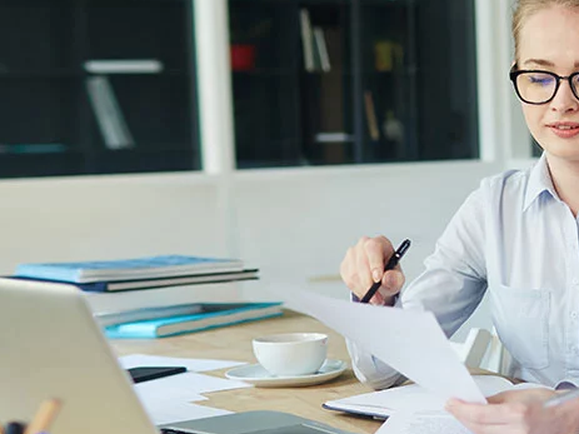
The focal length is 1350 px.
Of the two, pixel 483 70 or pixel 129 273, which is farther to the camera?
pixel 483 70

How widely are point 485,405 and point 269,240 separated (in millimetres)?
2949

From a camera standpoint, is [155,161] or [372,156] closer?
[372,156]

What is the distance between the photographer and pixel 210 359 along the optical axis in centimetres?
192

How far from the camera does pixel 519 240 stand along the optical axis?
1.89 metres

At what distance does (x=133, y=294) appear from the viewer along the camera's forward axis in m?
2.77

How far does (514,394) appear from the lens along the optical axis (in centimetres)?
129

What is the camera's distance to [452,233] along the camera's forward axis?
1973 millimetres

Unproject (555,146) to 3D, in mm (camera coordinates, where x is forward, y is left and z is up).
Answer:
(1768, -352, 93)

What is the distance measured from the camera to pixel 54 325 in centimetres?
97

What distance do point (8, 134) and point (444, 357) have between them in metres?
5.07

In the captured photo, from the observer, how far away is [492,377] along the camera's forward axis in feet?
5.25

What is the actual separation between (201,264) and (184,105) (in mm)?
3888

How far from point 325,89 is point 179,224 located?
3.01ft

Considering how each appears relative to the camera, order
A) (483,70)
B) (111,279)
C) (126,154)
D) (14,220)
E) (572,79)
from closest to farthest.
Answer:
(572,79) → (111,279) → (14,220) → (483,70) → (126,154)

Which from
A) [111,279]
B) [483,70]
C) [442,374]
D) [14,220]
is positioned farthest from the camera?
[483,70]

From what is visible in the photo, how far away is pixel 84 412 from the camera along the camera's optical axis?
99 cm

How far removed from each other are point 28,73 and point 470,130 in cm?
224

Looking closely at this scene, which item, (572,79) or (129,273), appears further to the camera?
(129,273)

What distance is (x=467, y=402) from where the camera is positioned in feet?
4.05

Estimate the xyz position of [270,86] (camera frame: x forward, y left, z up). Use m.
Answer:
(4.68, 0.06, 0.45)

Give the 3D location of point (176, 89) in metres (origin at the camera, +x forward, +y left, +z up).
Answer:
(6.15, 0.50, 0.57)

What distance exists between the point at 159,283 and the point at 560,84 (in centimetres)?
82
